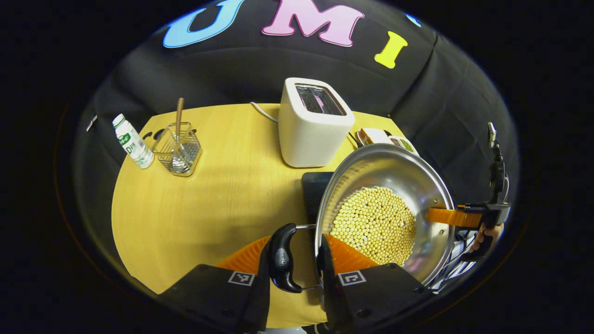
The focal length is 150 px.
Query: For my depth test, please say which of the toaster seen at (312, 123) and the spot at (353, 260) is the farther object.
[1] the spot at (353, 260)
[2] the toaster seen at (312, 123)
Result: 2
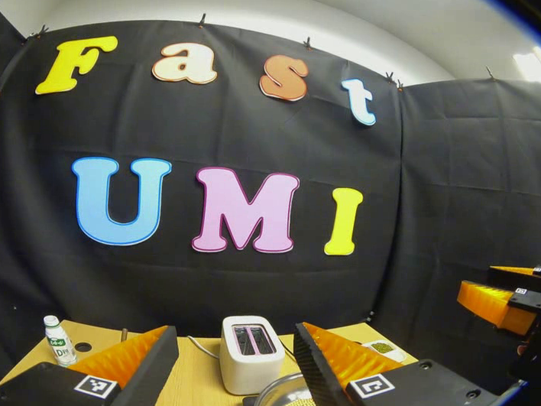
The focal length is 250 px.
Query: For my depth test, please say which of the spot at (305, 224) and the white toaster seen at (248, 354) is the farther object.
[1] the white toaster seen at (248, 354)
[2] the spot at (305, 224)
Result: 2
